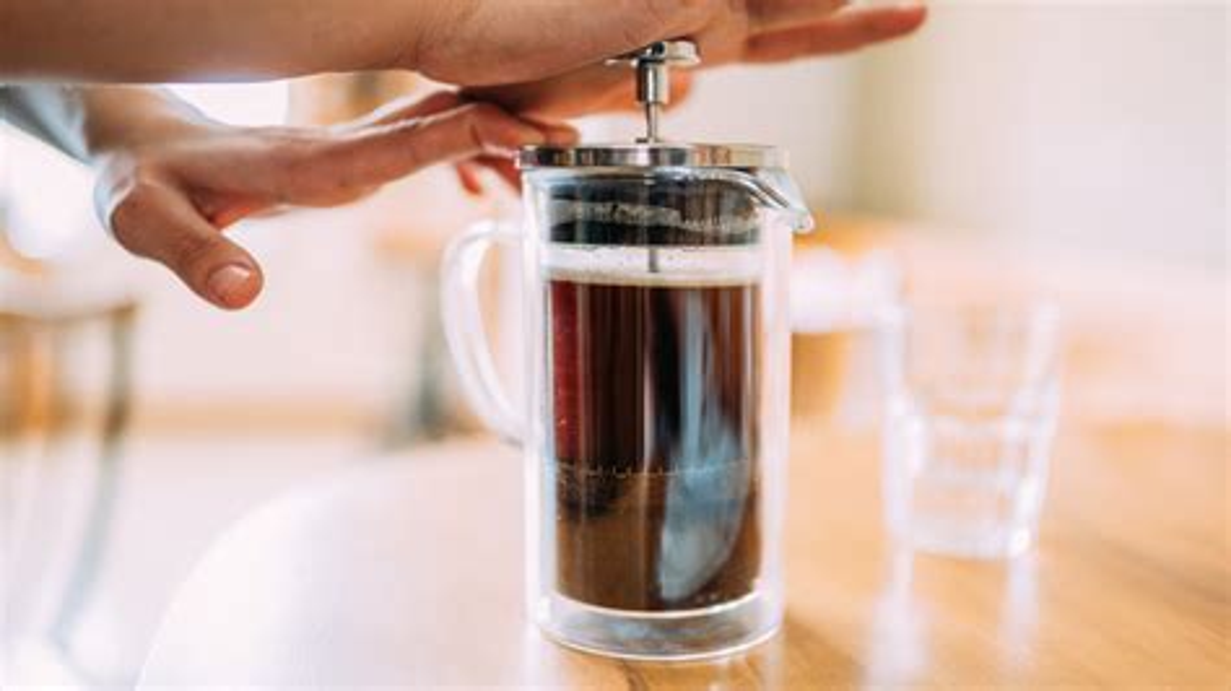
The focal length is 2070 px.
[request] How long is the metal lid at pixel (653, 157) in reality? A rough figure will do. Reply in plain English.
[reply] It's 10 cm long.
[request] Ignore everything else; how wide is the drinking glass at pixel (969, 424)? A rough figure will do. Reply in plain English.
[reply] Best guess: 8 cm.
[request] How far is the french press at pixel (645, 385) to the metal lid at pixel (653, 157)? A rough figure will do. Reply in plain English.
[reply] ~9 cm
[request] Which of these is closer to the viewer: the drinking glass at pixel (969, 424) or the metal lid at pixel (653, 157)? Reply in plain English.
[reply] The metal lid is the nearer one.
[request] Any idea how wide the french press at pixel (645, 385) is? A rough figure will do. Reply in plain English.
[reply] 12 cm wide.
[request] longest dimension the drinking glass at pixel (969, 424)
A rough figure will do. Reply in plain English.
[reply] My estimate is 12 cm.
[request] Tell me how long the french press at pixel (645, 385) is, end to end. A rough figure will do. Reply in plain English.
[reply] Around 23 cm long.
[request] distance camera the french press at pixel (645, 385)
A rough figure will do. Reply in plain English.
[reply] Roughly 77 cm.
